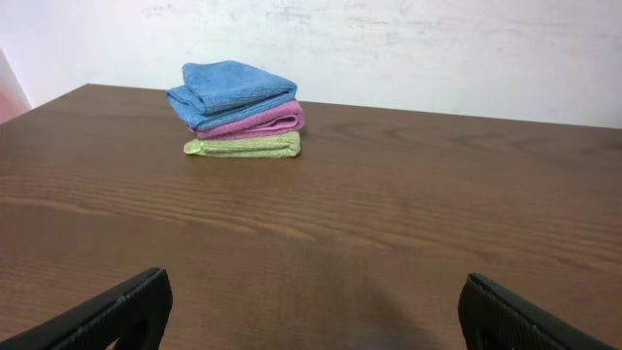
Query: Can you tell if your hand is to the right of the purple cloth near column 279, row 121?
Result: yes
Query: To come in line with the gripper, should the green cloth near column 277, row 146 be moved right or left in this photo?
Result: right
